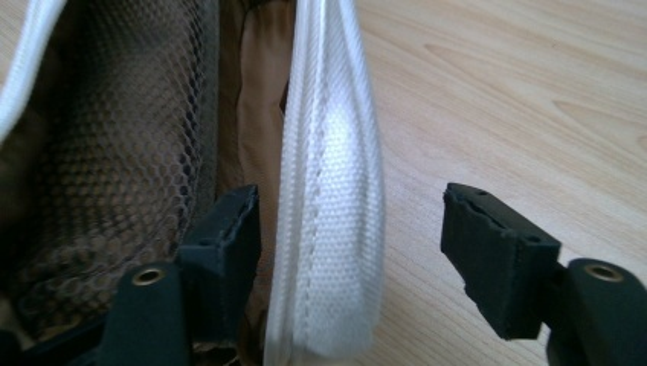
<question>How much further from the camera does pixel (569,37) appear to be than pixel (597,243)?
1. 0.048 metres
2. 0.095 metres</question>
<answer>1</answer>
<question>Measure pixel (569,37) to pixel (606,52), straight line. Answer in m.</question>
<answer>0.020 metres</answer>
<question>Need depth of pixel (473,55) from the camera.
1. 0.191 metres
2. 0.106 metres</question>
<answer>1</answer>
<question>Of pixel (191,272) and pixel (270,206), is the latter farther from the camera?
1. Yes
2. No</question>
<answer>1</answer>
<question>How far does pixel (643,110) lie from the point of view of this shot?
1. 0.164 metres
2. 0.231 metres</question>
<answer>1</answer>
